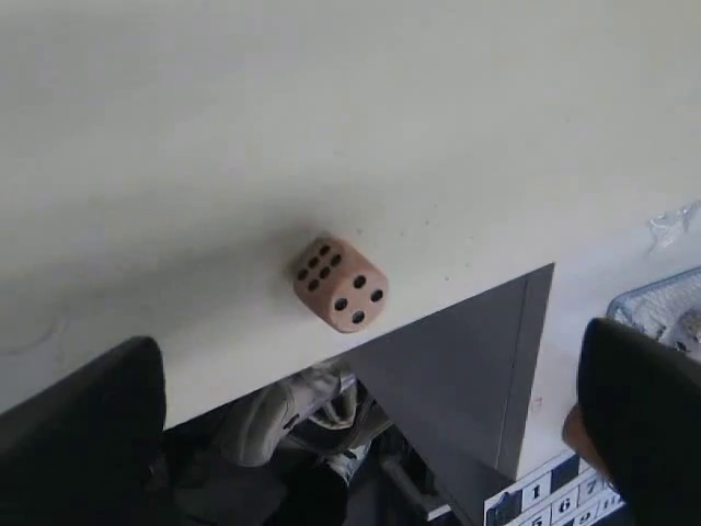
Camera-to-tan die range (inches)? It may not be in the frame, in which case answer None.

8.0 inches

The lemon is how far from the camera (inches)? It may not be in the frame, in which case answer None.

None

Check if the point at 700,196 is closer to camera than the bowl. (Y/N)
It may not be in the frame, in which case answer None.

None

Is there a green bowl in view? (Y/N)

N

